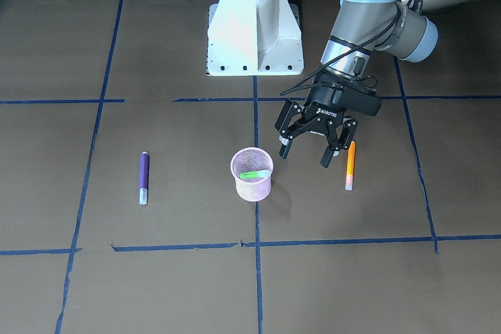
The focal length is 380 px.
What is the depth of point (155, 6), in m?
1.115
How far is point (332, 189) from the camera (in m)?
0.897
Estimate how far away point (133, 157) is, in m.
0.908
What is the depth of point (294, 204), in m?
0.880
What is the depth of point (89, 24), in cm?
107.5
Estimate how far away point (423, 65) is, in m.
1.068
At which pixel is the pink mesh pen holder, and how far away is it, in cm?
(251, 166), 89.6 cm
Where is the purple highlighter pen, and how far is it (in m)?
(144, 156), 0.902 m
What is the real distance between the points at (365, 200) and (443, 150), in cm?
25.8
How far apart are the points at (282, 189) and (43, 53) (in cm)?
76.1
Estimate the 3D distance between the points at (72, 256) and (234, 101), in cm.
53.2
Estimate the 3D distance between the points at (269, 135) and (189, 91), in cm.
25.2
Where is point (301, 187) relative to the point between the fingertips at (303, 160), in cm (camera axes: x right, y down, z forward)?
0.4, 4.5, 17.7
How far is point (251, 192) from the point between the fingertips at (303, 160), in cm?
18.6
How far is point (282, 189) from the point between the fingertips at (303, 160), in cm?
18.7
